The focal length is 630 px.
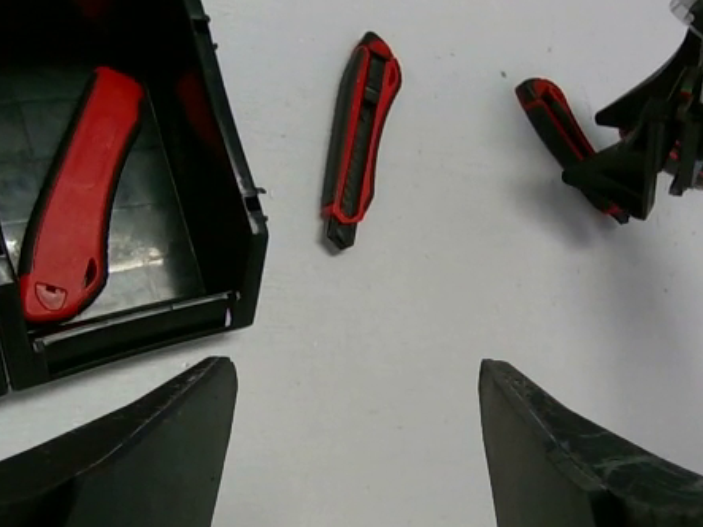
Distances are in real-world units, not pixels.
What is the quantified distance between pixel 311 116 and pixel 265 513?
0.834ft

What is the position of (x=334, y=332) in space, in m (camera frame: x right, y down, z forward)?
(-0.011, 0.045, 0.403)

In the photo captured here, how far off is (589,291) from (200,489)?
0.481m

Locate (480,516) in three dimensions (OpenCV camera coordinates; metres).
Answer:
(0.093, 0.182, 0.434)

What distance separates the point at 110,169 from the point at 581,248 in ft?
1.289

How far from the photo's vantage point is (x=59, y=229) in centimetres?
31.1

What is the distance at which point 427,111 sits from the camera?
0.480 metres

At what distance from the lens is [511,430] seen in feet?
0.370

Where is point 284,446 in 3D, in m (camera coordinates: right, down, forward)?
(-0.040, 0.110, 0.371)

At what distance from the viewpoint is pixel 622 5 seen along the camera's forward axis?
0.646 metres

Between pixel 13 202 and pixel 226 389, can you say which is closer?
pixel 226 389

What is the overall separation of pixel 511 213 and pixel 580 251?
8.5cm

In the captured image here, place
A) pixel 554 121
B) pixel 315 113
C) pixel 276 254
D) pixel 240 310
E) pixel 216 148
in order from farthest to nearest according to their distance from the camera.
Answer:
pixel 554 121, pixel 315 113, pixel 276 254, pixel 240 310, pixel 216 148

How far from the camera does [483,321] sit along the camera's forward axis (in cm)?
46.9

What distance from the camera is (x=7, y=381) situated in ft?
0.906

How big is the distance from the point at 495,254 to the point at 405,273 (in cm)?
9.1

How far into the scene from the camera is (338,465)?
0.386 m

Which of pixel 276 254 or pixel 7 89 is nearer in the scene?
pixel 7 89

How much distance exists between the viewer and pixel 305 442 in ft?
1.240

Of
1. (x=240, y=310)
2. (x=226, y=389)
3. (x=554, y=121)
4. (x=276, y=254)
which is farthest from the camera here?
(x=554, y=121)

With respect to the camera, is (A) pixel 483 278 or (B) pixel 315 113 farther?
(A) pixel 483 278

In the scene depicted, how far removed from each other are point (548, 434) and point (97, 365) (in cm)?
25.8

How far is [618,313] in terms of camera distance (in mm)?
553
